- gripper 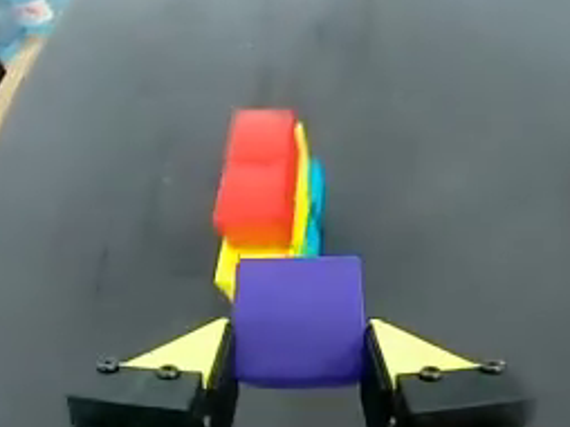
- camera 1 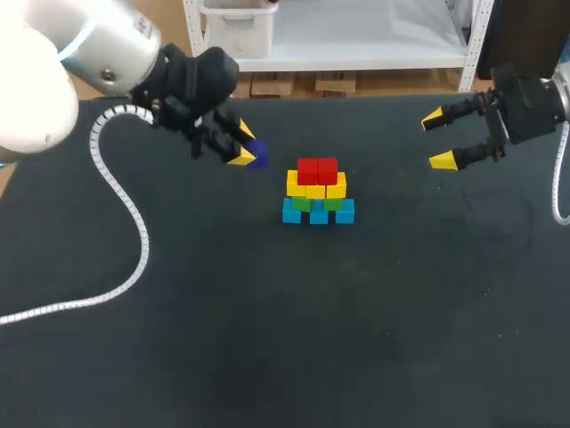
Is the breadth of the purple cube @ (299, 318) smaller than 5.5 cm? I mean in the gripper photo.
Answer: Yes
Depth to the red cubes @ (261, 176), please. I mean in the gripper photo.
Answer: Around 21.4 cm.
